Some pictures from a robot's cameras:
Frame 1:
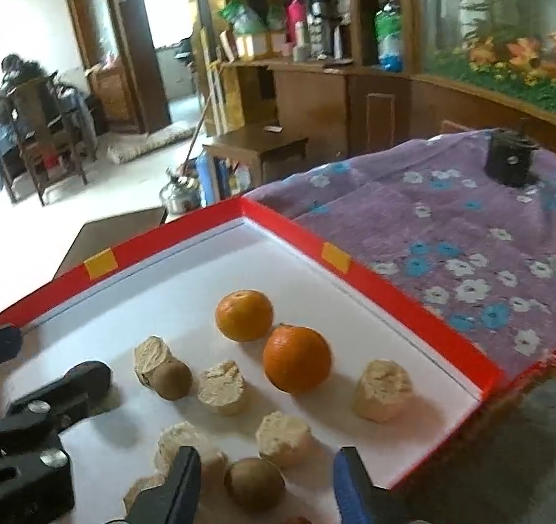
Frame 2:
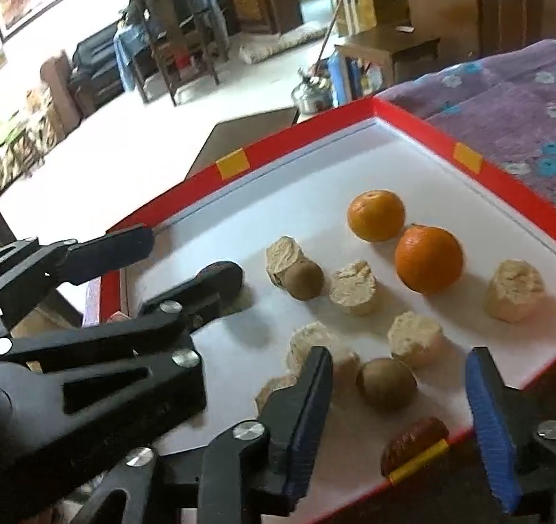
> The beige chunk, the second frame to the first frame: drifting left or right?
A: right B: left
B
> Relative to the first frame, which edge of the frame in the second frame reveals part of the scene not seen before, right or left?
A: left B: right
A
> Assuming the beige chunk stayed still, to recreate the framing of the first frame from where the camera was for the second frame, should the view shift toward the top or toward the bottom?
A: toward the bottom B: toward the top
B
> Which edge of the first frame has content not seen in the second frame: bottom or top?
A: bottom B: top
B
